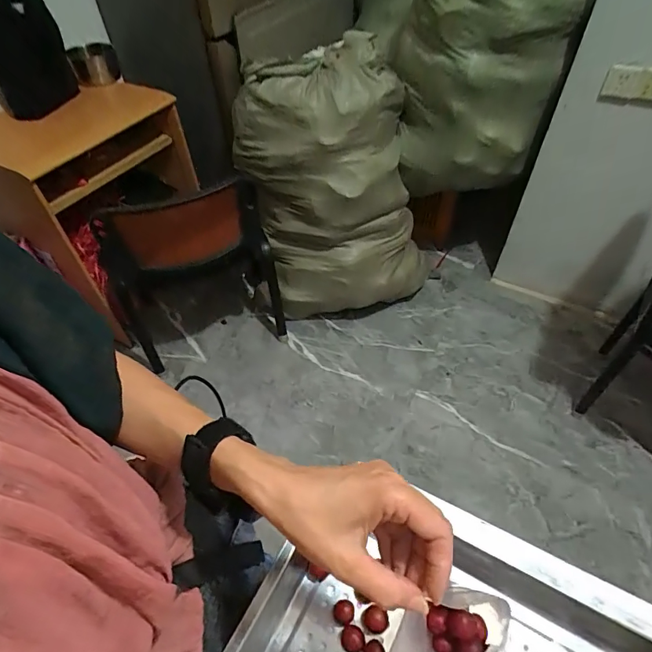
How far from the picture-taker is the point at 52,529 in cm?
19.2

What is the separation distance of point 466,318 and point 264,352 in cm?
89.8

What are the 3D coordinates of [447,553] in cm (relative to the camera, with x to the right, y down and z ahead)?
(7.5, 14.0, 26.0)

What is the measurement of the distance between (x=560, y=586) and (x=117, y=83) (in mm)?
1860

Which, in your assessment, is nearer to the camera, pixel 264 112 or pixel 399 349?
pixel 264 112

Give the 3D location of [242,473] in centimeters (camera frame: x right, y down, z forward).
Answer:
(-5.7, 10.0, 28.7)

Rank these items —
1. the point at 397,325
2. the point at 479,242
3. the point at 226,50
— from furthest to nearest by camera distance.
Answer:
the point at 479,242 → the point at 397,325 → the point at 226,50

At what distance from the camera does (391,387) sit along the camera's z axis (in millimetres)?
1630

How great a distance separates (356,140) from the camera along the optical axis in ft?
4.523

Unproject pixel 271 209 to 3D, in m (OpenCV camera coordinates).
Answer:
(-0.201, -0.426, 1.549)

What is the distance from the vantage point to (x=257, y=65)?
1271 millimetres

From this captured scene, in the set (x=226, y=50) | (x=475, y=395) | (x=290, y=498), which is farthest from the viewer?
(x=475, y=395)

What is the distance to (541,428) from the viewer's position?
5.004 ft

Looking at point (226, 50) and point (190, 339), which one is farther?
point (190, 339)

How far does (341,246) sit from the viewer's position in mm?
1635

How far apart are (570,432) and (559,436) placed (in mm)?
49

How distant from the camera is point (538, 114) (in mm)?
1690

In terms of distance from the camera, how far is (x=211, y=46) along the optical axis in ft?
4.423

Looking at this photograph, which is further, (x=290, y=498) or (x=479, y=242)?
(x=479, y=242)

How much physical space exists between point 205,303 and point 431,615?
174.6 cm

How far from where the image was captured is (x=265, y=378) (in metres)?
1.663

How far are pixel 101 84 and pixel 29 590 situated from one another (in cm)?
184.2

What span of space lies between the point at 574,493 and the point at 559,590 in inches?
45.33
